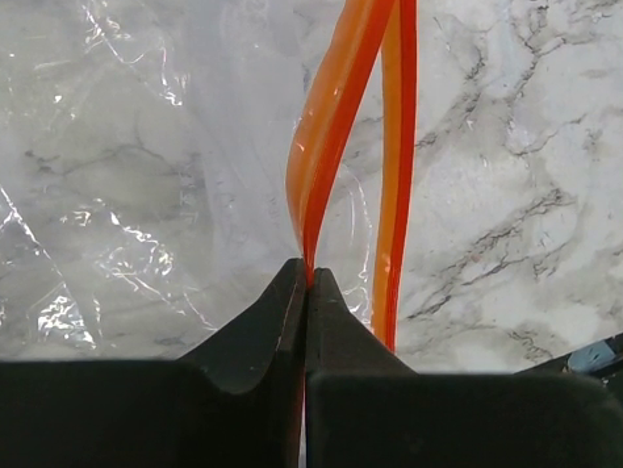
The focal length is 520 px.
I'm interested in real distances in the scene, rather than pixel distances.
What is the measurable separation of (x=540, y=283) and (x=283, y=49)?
0.22m

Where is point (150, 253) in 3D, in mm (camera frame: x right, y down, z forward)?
(-87, 10, 280)

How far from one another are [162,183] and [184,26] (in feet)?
0.26

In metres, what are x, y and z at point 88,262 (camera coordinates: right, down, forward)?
(-0.117, 0.015, 0.275)

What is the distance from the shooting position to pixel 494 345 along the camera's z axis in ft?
1.11

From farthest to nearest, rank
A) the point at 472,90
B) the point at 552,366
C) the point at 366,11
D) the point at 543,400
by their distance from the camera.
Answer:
the point at 552,366 > the point at 472,90 > the point at 366,11 > the point at 543,400

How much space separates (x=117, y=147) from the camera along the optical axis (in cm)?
26.4

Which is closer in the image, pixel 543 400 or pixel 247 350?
pixel 543 400

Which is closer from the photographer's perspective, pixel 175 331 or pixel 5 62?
pixel 5 62

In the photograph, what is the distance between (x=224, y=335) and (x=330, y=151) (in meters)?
0.05

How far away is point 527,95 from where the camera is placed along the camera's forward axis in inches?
11.84

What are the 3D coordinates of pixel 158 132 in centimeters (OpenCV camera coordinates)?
(-7.9, -5.3, 26.6)

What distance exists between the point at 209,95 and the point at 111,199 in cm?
7.4

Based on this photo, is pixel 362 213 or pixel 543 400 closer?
pixel 543 400

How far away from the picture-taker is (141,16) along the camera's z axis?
0.825 ft

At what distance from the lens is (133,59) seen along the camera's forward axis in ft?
0.84

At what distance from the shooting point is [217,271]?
290 mm

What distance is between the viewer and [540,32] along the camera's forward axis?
293mm

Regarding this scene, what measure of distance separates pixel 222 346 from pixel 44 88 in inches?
8.66

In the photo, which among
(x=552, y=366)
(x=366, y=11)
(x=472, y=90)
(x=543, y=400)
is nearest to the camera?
(x=543, y=400)

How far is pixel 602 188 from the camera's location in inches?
12.84

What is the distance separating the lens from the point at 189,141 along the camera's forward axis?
270mm

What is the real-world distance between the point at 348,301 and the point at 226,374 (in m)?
0.24
